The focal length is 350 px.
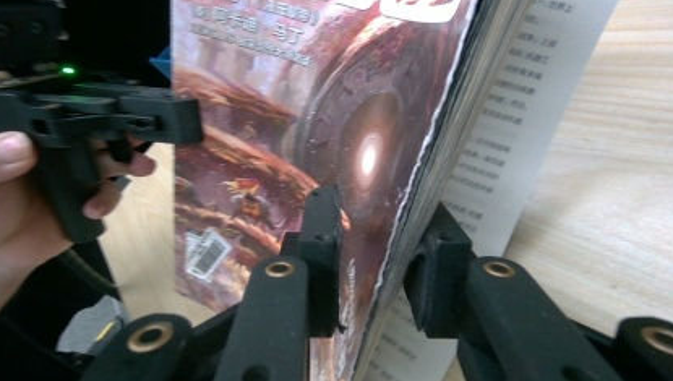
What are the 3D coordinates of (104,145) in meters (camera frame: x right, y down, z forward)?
(-0.149, -0.029, 0.225)

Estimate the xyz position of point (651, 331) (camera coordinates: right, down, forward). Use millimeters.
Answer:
(50, 22, 55)

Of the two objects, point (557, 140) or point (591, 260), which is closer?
point (591, 260)

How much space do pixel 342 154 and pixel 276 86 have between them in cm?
4.5

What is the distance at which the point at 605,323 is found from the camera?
5.75 inches

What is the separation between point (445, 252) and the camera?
7.4 centimetres

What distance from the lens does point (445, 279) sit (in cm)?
7.6

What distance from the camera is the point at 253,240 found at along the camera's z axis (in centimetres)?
19.2

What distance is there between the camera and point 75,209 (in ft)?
0.752

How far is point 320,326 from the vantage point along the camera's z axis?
7.9 cm

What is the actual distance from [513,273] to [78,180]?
0.241 meters

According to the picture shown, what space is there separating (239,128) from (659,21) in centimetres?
25.2

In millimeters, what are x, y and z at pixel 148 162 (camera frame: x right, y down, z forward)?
(-124, -18, 231)

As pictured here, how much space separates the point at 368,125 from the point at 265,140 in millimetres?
59

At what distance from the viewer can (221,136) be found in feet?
0.593

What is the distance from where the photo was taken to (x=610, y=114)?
193mm

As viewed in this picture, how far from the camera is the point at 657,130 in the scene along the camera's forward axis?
17.6 cm

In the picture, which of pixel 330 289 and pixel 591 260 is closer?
pixel 330 289

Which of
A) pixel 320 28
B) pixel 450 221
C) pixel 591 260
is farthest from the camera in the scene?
pixel 591 260

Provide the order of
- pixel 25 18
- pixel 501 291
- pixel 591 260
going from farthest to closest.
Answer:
pixel 25 18 > pixel 591 260 > pixel 501 291

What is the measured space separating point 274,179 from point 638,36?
23.1 centimetres

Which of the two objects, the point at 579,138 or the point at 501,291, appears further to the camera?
the point at 579,138

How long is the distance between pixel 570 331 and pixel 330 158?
0.356 ft
